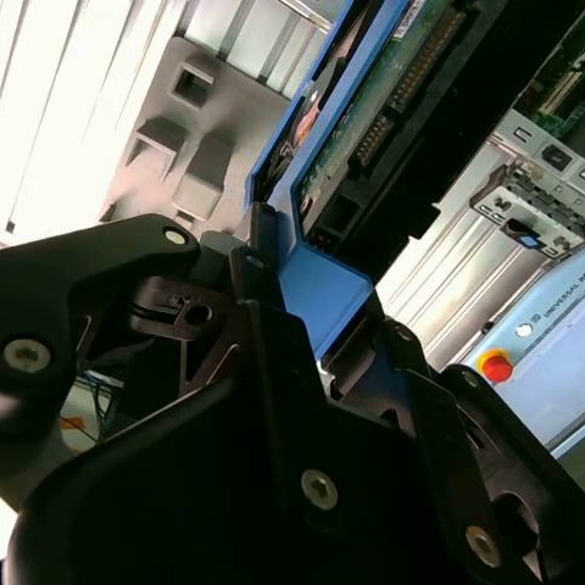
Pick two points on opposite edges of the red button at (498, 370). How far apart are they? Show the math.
Actual size ~ 3.3 cm
Edge pixels: (487, 359), (508, 380)
Apparent size = sqrt((508 - 487)**2 + (380 - 359)**2) = 30 px
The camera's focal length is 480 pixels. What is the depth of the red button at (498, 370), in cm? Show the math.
Depth = focal length * actual size / apparent size = 480 * 3.3 / 30 = 52.8 cm
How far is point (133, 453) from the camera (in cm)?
6.5
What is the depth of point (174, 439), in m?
0.07
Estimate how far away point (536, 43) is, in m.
0.11
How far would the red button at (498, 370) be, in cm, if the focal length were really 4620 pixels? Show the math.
Depth = focal length * actual size / apparent size = 4620 * 3.3 / 30 = 508.2 cm
